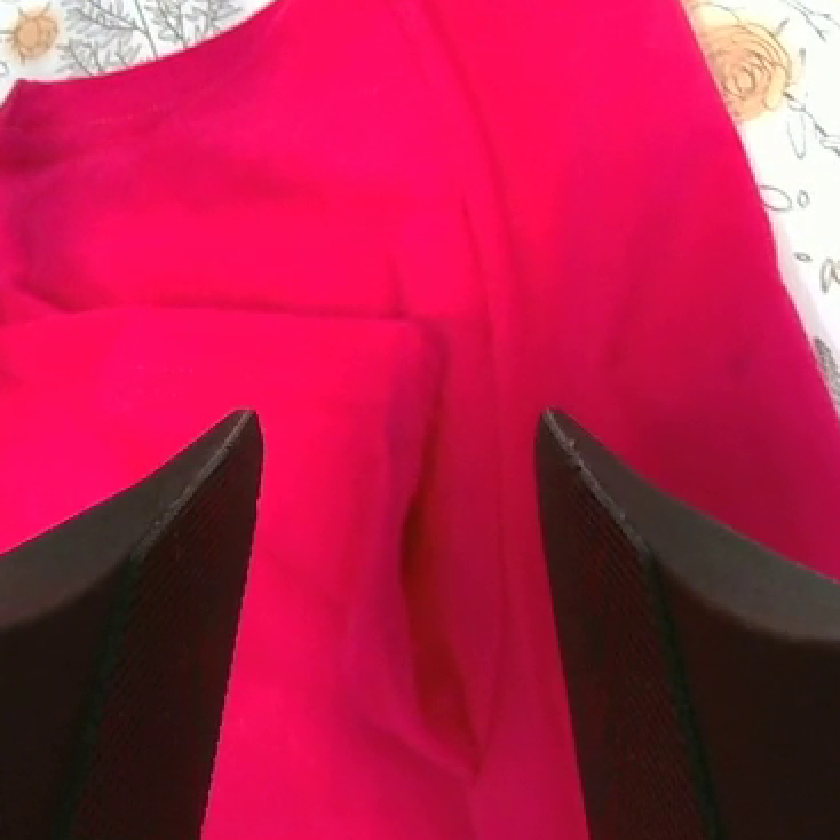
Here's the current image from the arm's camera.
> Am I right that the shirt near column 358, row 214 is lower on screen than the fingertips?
No.
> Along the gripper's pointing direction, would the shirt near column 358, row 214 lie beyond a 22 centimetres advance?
No
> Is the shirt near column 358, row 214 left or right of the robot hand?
Left, no doubt.
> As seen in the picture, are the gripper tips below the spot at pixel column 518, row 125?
Yes.
